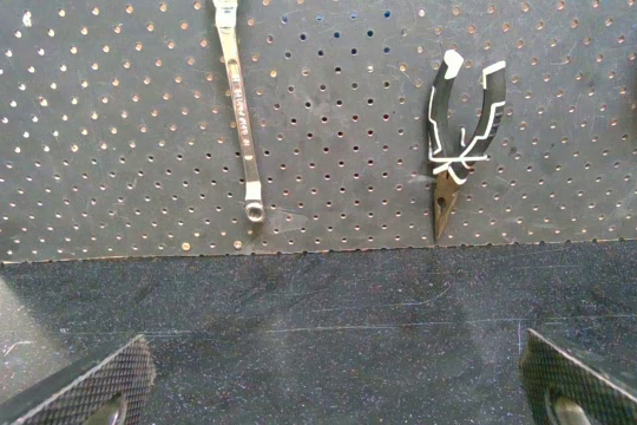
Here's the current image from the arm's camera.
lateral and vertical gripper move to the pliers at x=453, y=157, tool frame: 3.5 in right; 0.9 in down
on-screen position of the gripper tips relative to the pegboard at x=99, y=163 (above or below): below
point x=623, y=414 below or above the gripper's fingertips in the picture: below
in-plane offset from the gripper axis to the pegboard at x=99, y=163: 8.6 in left; 1.5 in down
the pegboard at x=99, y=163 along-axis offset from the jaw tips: 9.4 in
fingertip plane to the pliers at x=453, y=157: 9.2 in
